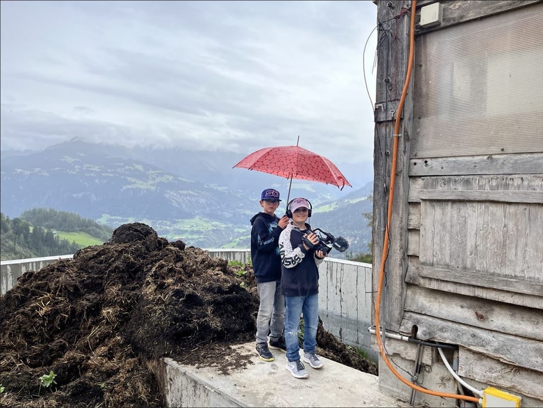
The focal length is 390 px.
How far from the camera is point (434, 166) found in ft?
11.1

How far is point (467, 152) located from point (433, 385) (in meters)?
2.00

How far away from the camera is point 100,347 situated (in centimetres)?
496

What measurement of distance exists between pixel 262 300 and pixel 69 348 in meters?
2.67

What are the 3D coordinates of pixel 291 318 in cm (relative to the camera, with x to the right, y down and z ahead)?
(20, 118, 402)

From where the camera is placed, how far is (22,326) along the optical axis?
5121 millimetres

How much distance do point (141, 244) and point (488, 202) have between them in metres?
5.34

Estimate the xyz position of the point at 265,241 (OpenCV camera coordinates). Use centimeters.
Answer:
(-6, 41, 426)

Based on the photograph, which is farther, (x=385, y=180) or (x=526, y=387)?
(x=385, y=180)

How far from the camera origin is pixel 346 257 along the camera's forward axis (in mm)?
11766

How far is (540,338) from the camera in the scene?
280 centimetres

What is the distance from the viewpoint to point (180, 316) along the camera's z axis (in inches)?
194

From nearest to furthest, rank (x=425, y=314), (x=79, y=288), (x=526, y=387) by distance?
(x=526, y=387)
(x=425, y=314)
(x=79, y=288)

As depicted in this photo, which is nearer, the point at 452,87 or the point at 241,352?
the point at 452,87

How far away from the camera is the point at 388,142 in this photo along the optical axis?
11.8 ft

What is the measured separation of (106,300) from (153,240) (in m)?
1.56

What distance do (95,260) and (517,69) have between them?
5920 millimetres

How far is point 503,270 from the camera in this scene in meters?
3.00

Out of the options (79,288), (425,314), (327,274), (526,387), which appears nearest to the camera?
(526,387)

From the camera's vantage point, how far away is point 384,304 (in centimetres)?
366

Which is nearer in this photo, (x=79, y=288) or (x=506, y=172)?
(x=506, y=172)

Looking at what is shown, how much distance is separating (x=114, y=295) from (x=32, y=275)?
60.8 inches

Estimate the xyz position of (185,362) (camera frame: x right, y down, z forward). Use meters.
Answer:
(-0.97, 1.79, 4.41)
